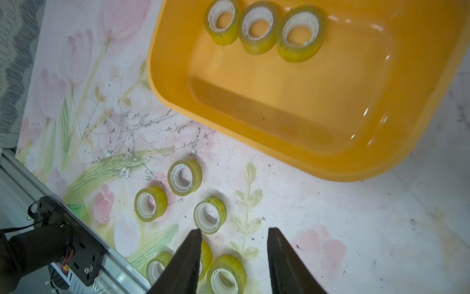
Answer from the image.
Prompt: Test item: indicate whether the tape roll at (304, 15) is located left or right of the gripper.
[1] left
[2] right
Response: [2]

Prompt: in gripper frame, up/down to the tape roll at (304, 15)?
[1] 124 mm down
[2] 124 mm up
Response: [2]

Prompt: The tape roll at (304, 15) — how far ahead of the fingertips along the approach axis?
[1] 36 mm
[2] 150 mm
[3] 74 mm
Response: [2]

